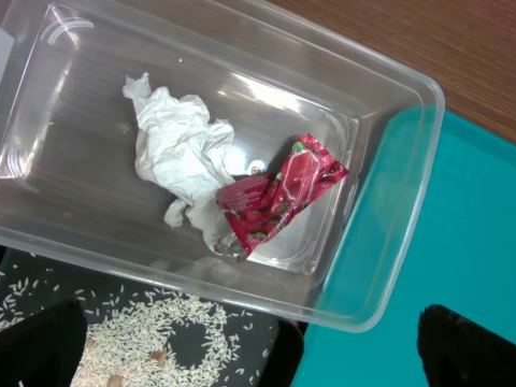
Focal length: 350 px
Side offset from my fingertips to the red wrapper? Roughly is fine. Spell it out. Eight millimetres to the right.
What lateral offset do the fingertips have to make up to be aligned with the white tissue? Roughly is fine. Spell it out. Fifty-four millimetres to the left.
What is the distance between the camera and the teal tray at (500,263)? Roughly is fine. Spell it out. Three hundred eighty-five millimetres.
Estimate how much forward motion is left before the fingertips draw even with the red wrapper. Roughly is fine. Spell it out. One hundred eighty-six millimetres.
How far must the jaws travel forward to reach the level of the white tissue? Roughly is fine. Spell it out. One hundred eighty-one millimetres.
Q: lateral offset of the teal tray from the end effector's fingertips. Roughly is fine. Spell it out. Two hundred seventy-four millimetres to the right.
